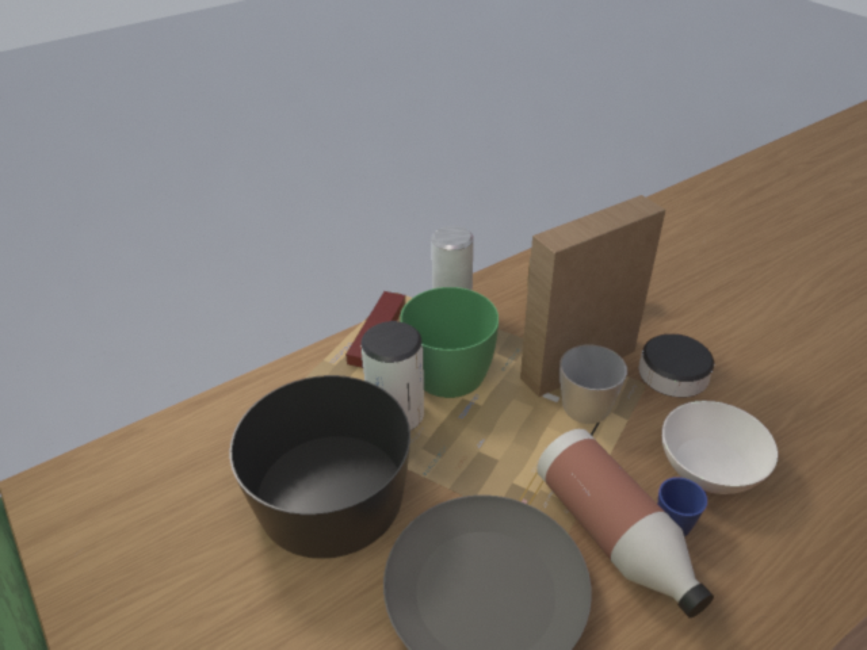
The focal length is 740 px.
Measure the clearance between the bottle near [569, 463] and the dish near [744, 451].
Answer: 2.2in
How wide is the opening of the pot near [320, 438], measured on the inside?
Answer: 6.9in
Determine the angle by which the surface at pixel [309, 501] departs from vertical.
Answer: 90 deg
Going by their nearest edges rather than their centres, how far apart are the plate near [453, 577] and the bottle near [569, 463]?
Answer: 0.7in
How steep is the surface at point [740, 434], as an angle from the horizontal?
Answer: 59 deg
